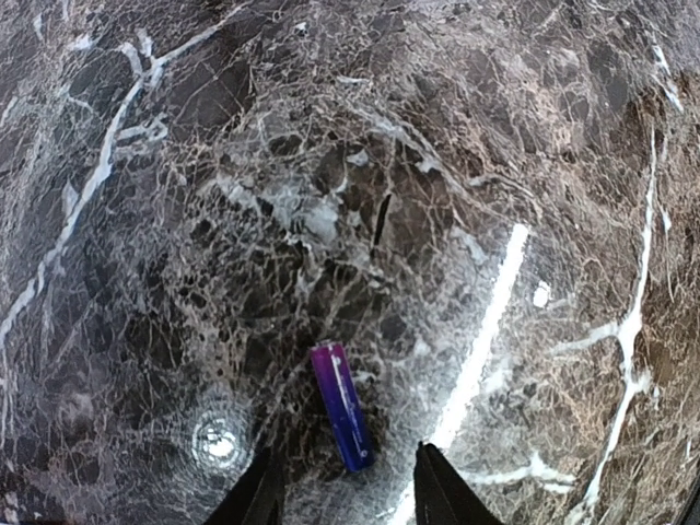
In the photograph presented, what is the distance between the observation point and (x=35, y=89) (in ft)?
0.38

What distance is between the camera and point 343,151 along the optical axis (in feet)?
0.40

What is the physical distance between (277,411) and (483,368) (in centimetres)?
7.0

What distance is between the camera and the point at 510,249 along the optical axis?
0.12 metres

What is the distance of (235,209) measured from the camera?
0.386ft

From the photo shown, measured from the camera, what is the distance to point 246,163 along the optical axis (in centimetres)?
11.9

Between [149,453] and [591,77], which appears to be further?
[591,77]

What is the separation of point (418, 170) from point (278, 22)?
80 mm

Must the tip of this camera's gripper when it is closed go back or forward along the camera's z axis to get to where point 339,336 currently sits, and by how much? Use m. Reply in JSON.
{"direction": "forward", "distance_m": 0.024}

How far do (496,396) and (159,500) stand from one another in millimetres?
128

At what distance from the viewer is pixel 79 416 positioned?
0.355ft

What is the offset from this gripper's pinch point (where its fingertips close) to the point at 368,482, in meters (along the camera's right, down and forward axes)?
(0.007, 0.021, 0.021)

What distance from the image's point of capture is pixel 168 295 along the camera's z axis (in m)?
0.11

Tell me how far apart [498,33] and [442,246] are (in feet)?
0.32

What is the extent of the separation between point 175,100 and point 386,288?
0.330 feet

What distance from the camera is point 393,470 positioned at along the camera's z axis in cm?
11.4

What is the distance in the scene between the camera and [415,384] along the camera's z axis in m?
0.12

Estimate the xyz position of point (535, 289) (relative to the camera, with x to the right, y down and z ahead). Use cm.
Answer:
(6.9, 0.9, 12.1)

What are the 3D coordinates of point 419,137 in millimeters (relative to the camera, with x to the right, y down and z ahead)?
(27, -44, 123)

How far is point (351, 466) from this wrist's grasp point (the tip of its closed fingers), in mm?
18

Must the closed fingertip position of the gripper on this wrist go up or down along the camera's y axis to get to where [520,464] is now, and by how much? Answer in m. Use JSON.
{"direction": "down", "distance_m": 0.021}

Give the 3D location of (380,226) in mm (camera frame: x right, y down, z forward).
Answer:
(13, -12, 120)

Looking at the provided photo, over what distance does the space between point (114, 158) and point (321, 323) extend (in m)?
0.10
